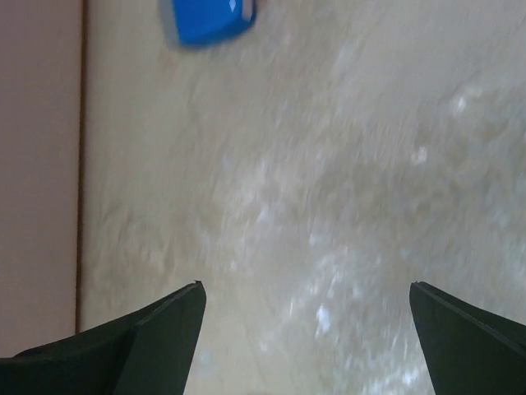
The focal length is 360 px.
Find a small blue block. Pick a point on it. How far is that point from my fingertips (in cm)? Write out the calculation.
Where the fingertips would meet: pixel (307, 290), depth ≈ 14.6 cm
Small blue block: pixel (210, 20), depth ≈ 19.7 cm
Ahead = object depth - fingertip depth = 19.7 - 14.6 = 5.1 cm
Right of the fingertips ≈ -5.4 cm
Down from the fingertips ≈ -13.6 cm
Total distance = √(ahead² + right² + down²) = √(5.1² + (-5.4)² + (-13.6)²) = 15.5 cm
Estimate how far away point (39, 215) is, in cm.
23.6
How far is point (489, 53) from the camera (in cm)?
17.1
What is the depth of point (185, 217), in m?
0.249
